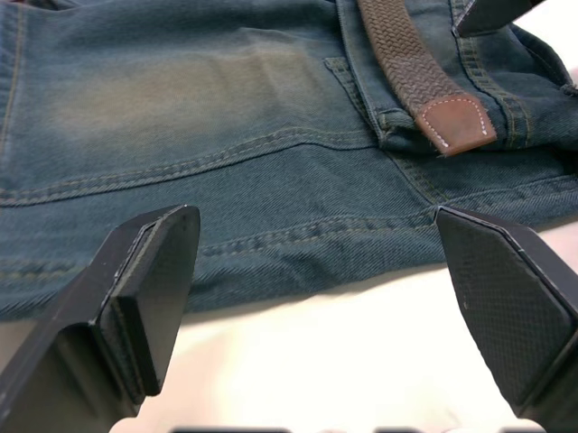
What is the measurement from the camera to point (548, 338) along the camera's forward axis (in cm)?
6.0

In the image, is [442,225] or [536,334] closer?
[536,334]

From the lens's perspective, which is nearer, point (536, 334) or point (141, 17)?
point (536, 334)

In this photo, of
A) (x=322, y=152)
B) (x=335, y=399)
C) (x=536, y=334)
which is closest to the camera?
(x=536, y=334)

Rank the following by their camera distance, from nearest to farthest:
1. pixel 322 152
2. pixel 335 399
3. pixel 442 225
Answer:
pixel 442 225, pixel 335 399, pixel 322 152

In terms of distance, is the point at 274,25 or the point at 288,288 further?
the point at 274,25

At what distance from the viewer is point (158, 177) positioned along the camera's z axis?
0.577ft

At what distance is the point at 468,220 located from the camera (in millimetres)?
85

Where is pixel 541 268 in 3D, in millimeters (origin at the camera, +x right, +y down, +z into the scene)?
(46, 10, 64)

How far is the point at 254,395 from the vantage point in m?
0.139

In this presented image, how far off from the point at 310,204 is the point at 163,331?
0.114 meters

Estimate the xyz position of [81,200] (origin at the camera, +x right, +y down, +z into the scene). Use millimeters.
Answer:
(-97, -7, 165)

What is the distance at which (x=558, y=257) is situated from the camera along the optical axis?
6.7cm

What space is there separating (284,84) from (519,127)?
0.135 metres

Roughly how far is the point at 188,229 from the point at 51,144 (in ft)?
0.448

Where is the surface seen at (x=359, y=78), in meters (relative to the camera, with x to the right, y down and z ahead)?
(0.044, -0.085, 0.221)

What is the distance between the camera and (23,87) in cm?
19.6

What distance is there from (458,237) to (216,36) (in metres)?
0.210

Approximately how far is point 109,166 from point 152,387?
138 mm

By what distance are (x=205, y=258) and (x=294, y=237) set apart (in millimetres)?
40

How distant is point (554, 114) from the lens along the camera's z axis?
0.201 metres

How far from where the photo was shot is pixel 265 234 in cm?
16.2

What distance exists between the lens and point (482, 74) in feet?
0.742
